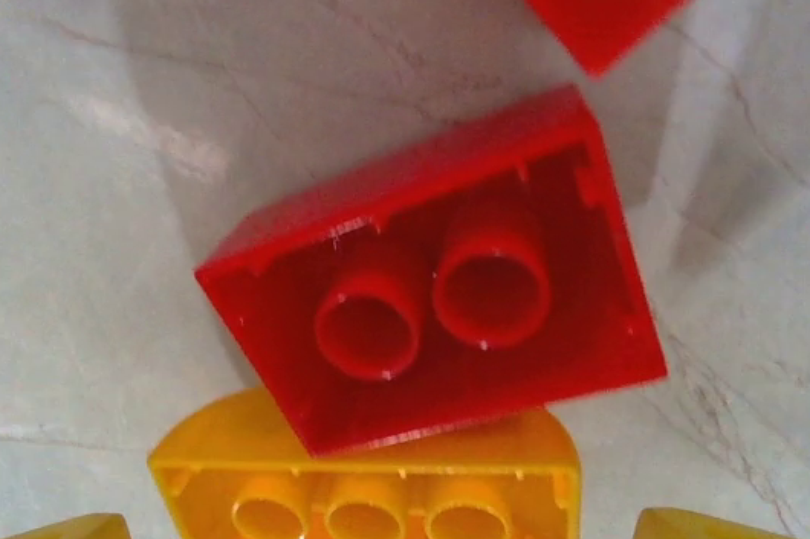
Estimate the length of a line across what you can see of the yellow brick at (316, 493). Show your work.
True span ≈ 6.3 cm
Edges: (158, 483), (579, 510)
Span in pixels = √((579 - 158)² + (510 - 483)²) = 422 px
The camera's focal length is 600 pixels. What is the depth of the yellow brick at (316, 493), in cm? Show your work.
Distance = focal length × true span / span in pixels = 600 × 6.3 / 422 = 9.0 cm
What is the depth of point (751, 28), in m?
0.07
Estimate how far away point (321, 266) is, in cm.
8.4
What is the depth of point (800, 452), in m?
0.10
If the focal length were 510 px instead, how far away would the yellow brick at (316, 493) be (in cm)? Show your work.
Distance = focal length × true span / span in pixels = 510 × 6.3 / 422 = 7.6 cm
